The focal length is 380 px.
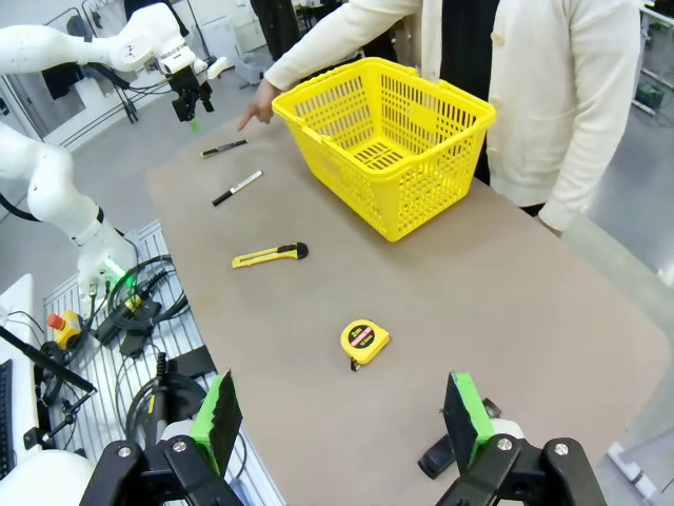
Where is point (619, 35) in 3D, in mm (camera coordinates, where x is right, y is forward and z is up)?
(410, 368, 328)

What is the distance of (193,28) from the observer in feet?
10.814

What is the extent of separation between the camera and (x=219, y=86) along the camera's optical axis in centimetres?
345.3

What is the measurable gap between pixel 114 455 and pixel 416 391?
1.514 ft

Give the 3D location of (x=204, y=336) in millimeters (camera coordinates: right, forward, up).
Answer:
(-224, 615, -127)

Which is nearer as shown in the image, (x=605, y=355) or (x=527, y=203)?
(x=605, y=355)

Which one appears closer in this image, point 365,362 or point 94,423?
point 365,362

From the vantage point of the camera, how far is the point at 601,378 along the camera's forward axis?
1.421 ft

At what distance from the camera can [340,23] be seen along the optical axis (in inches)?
28.27

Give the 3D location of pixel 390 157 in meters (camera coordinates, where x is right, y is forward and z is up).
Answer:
(0.116, 0.803, 0.226)

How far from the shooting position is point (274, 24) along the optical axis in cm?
201.4

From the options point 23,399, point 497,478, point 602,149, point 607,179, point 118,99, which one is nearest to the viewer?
point 497,478

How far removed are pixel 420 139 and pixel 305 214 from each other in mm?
277

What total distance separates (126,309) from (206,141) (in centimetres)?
51.7

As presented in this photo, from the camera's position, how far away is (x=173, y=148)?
2842mm

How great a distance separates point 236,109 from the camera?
3012 millimetres

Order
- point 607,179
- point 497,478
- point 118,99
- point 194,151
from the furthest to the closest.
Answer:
point 118,99
point 607,179
point 194,151
point 497,478

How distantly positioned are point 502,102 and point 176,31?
2.332 feet

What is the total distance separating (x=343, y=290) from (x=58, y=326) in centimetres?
74.1

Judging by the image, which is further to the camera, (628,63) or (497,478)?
(628,63)

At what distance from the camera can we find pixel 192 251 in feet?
2.459

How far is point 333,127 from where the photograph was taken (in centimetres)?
77.9

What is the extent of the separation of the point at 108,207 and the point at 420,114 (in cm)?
267.6
